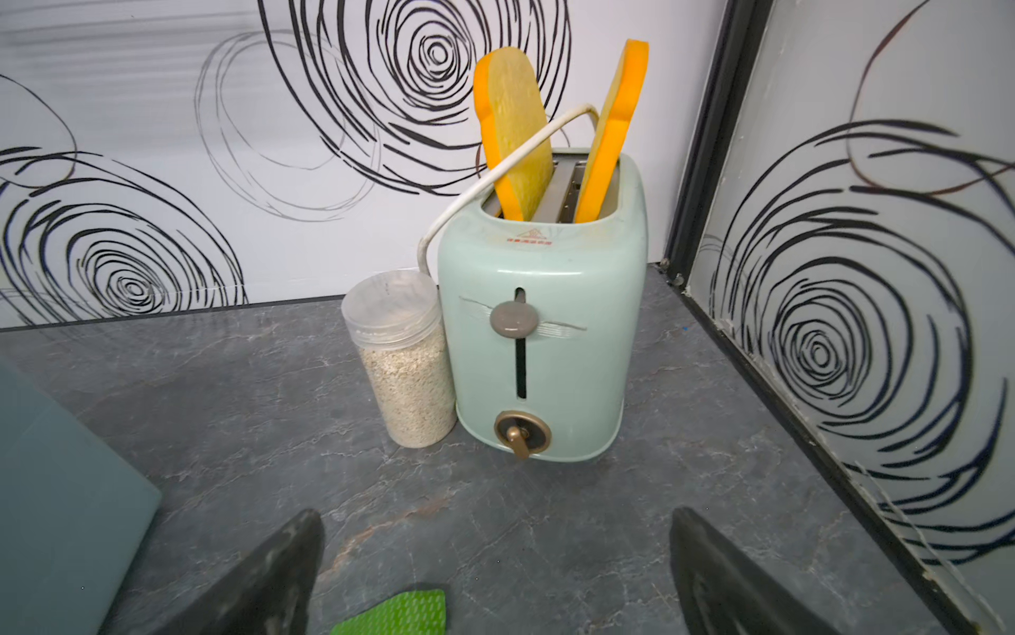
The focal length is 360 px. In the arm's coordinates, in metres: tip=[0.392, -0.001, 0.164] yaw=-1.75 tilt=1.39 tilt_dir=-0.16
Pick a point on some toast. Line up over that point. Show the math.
Toast: at (518, 126)
Going straight down, the gripper lands: below the picture
Error right in the picture: about 0.017 m
Error up in the picture: about 0.234 m
Picture right, in the arm's axes = (cos(yaw), sin(yaw)) = (cos(-1.75), sin(-1.75)) = (-0.178, -0.984)
Picture up, in the arm's axes = (-sin(yaw), cos(yaw)) = (0.984, -0.178)
Move = error right * picture right + error up * picture up = 0.017 * (-0.178, -0.984) + 0.234 * (0.984, -0.178) = (0.227, -0.058) m
Goal = tip + move = (0.392, -0.001) + (0.227, -0.058) = (0.619, -0.059) m
Length of the move = sqrt(0.227^2 + (-0.058)^2) = 0.234 m
Lined up to begin with (within 0.02 m)? 0.234 >= 0.02, so no
